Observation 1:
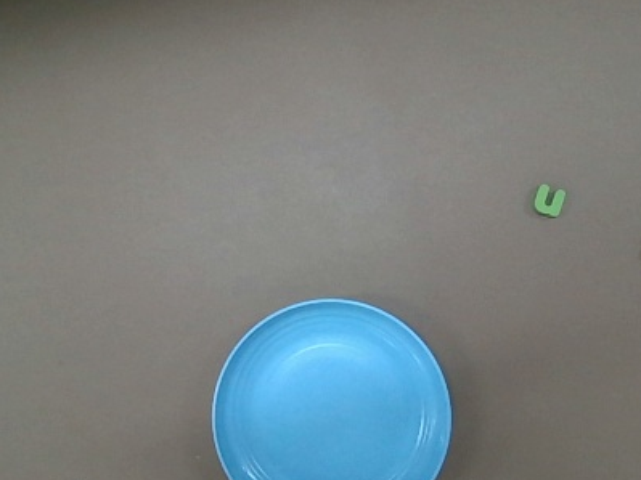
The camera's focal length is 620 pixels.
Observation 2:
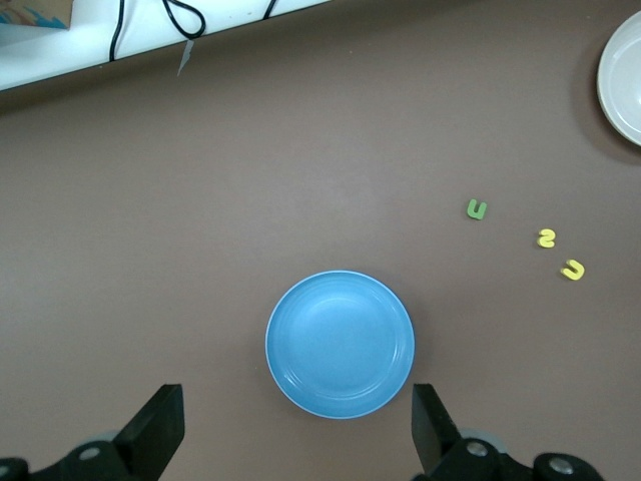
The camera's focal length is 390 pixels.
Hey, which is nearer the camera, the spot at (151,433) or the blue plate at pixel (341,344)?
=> the spot at (151,433)
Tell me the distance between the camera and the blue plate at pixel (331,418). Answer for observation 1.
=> 52.8 cm
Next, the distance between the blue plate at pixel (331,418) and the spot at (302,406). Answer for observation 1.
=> 2.7 cm
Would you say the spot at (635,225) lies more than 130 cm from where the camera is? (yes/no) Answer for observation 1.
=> no
